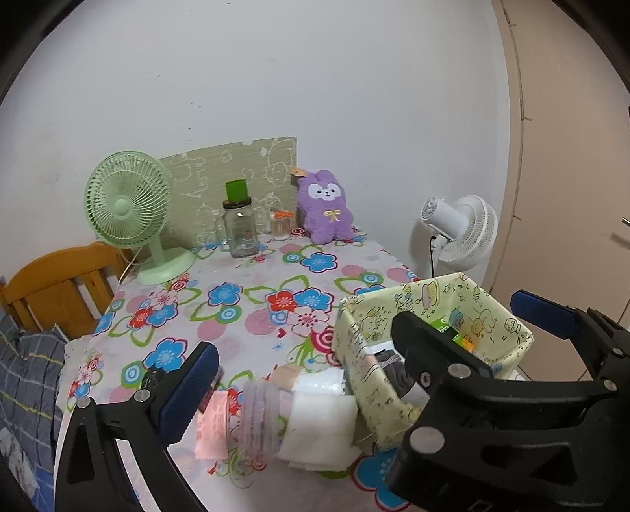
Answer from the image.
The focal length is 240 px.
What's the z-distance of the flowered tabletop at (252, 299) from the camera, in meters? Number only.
0.436
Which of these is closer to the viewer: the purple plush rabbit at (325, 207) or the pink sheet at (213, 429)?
pink sheet
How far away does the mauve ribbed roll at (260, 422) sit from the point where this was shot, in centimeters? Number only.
21.5
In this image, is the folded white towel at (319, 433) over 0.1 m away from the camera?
yes
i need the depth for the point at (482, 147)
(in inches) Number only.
31.6
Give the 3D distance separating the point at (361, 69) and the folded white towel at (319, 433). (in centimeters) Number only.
87.5
